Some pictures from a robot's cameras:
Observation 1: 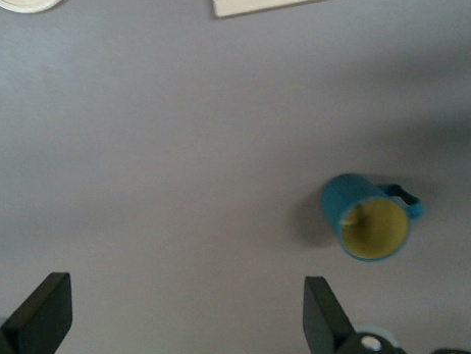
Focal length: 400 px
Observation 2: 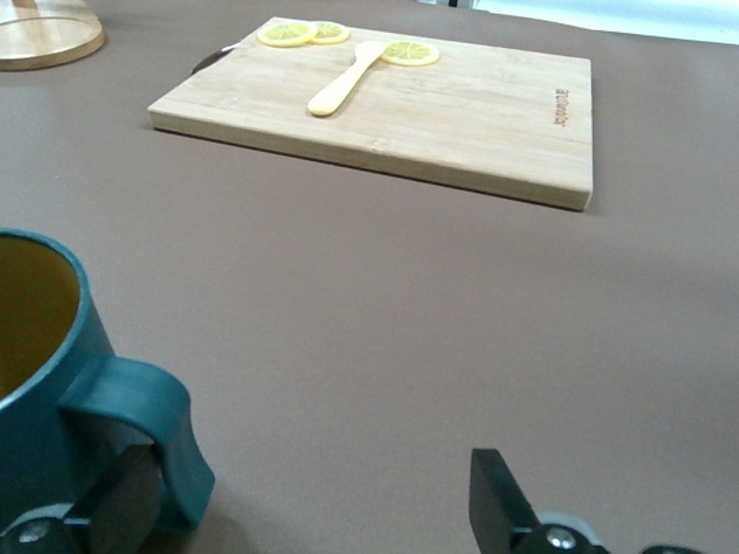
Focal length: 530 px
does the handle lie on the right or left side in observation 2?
left

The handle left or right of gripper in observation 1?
right

